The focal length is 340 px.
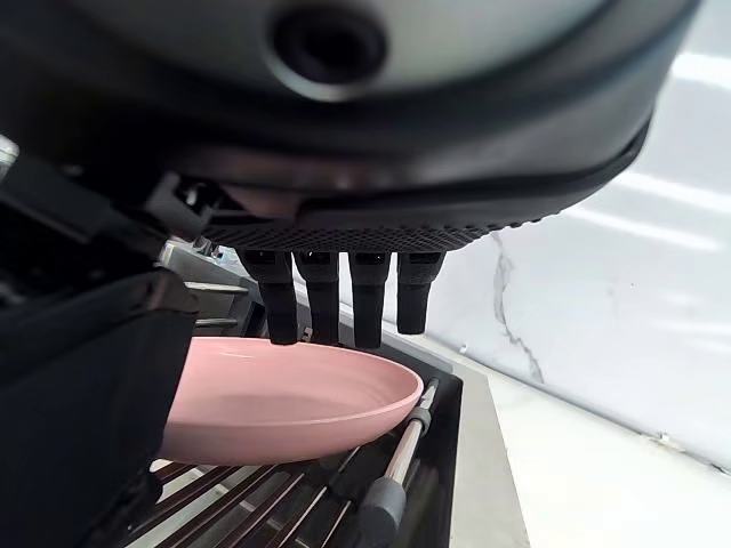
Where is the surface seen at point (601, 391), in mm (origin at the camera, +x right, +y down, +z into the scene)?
(255, 110, 368)

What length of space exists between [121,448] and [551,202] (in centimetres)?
9.5

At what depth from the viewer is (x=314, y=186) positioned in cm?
6.0

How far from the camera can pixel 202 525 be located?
140mm

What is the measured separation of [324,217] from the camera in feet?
0.224

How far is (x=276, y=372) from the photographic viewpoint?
0.913 feet

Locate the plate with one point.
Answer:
[298, 394]

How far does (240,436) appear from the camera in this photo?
114mm

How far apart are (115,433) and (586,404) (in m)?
0.435

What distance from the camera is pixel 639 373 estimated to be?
356 millimetres

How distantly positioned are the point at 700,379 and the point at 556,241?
0.632ft

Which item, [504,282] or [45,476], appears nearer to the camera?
[45,476]

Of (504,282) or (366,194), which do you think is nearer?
(366,194)

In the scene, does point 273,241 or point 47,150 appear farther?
point 273,241

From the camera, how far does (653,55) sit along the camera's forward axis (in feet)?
0.154

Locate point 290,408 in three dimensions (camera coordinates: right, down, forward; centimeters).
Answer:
(-5.0, 8.1, 23.2)

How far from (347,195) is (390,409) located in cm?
12.5

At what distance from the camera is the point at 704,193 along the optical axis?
0.333 meters
